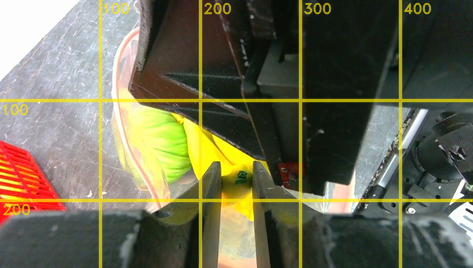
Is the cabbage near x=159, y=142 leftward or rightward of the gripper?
left
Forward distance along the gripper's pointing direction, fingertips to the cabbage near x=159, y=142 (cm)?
about 7.9 cm
